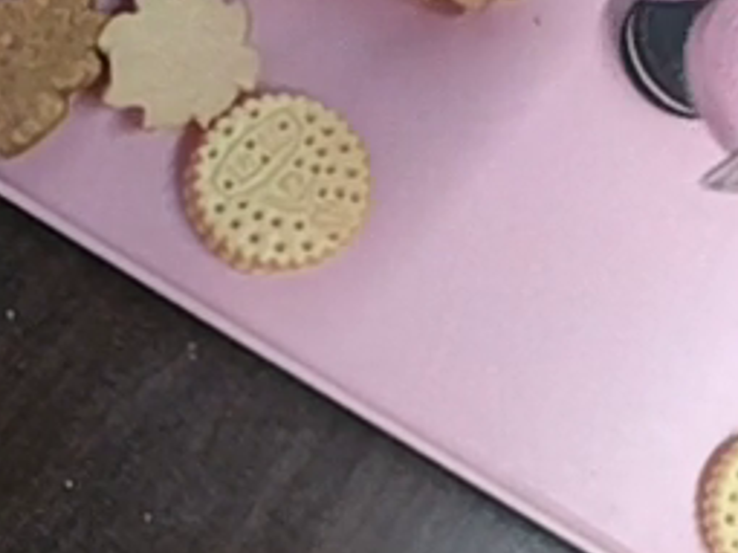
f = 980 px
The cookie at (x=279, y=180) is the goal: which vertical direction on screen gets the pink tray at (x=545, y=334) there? Up
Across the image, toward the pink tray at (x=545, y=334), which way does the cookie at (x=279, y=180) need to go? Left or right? Right
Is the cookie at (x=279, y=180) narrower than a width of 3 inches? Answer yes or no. Yes
